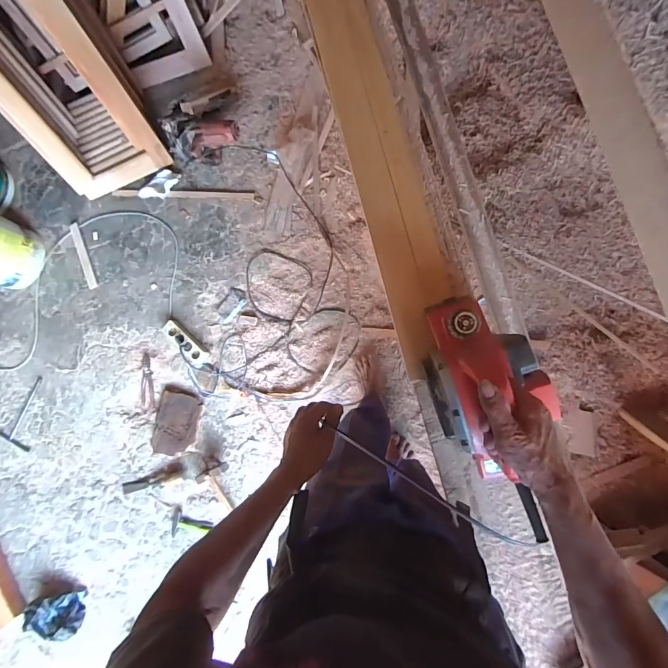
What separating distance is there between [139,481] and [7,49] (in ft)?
5.32

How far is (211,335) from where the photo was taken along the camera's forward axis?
56.64 inches

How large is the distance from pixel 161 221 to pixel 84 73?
510mm

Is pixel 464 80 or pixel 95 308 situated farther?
pixel 95 308

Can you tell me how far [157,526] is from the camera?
4.621 ft

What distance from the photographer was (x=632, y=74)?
60.7cm

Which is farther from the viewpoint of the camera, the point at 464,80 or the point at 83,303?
the point at 83,303

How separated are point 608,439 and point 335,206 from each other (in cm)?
114.3

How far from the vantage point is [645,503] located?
1.08 metres

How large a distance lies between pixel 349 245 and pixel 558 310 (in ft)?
2.31

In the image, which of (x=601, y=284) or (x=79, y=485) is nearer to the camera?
(x=601, y=284)

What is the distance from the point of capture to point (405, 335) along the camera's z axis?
62.6cm

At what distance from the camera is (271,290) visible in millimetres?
1425

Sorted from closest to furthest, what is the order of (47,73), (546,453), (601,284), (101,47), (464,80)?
(546,453)
(601,284)
(464,80)
(101,47)
(47,73)

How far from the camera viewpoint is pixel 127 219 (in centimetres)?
157.6

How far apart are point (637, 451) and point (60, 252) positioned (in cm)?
216.8

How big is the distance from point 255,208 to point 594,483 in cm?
145.1

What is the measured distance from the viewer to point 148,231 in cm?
154.7

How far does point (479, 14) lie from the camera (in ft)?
3.91

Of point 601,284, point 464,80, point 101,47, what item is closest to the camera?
point 601,284

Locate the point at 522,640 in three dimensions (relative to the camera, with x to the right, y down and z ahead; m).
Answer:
(0.280, 0.456, 0.565)

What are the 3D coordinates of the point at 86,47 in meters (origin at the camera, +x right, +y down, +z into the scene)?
(-0.799, -0.926, 1.227)

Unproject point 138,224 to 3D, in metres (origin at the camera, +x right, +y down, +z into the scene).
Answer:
(-0.797, -0.448, 1.552)
